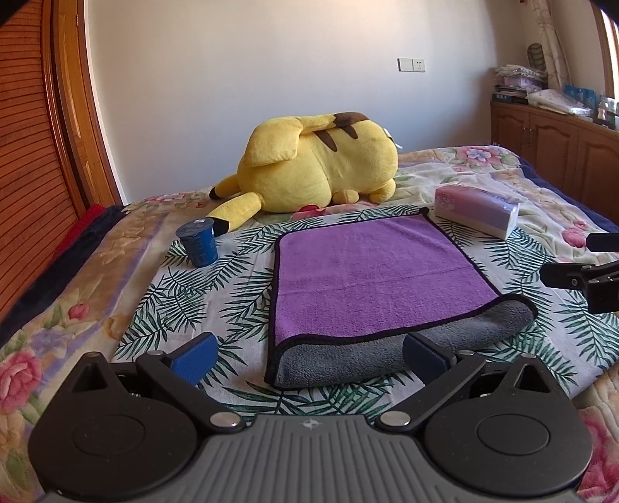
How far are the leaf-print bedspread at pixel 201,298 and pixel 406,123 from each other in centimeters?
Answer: around 157.5 cm
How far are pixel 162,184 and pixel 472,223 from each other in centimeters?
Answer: around 169.9 cm
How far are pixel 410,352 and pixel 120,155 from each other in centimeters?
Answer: around 192.7 cm
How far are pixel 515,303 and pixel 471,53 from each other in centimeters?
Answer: around 182.5 cm
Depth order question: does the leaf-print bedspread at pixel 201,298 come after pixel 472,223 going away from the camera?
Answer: no
